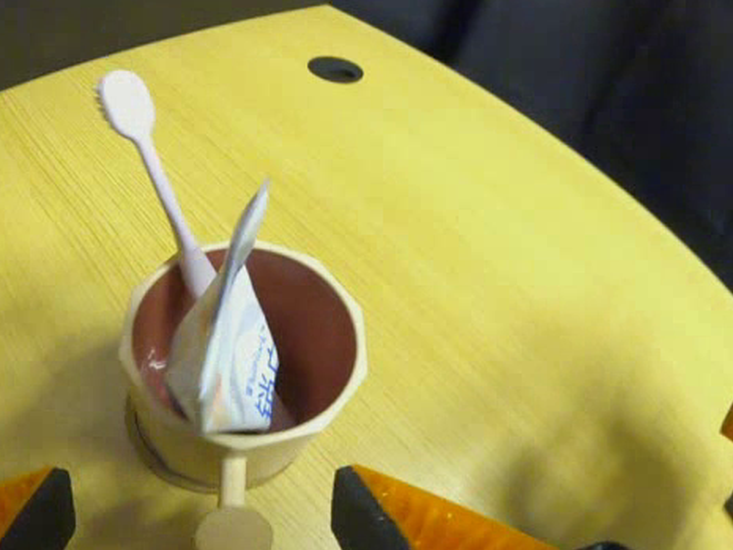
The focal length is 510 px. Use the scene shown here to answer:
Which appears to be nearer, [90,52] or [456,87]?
[90,52]

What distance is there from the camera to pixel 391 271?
0.328m

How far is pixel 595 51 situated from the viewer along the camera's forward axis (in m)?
0.727

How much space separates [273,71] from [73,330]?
1.101 feet

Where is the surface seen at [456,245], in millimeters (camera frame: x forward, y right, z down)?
(359, 65, -23)

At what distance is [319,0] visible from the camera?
50.0 cm

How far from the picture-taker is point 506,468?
10.51 inches

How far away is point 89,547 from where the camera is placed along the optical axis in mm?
179

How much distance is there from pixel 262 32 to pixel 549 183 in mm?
344

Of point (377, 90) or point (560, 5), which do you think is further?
point (560, 5)

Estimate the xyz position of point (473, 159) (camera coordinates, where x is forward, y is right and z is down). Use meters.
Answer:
(0.431, 0.099, -0.111)

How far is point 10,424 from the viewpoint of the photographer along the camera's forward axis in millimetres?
198

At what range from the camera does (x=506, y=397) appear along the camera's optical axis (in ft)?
0.968

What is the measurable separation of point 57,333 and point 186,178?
0.156m

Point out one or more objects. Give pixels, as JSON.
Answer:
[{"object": "white toothpaste", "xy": [230, 350]}, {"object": "coaster", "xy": [139, 442]}, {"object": "cup", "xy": [292, 440]}, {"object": "white toothbrush", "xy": [153, 169]}]

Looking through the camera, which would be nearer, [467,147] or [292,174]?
[292,174]

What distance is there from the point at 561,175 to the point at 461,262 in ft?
0.634

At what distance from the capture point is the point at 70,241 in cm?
27.4
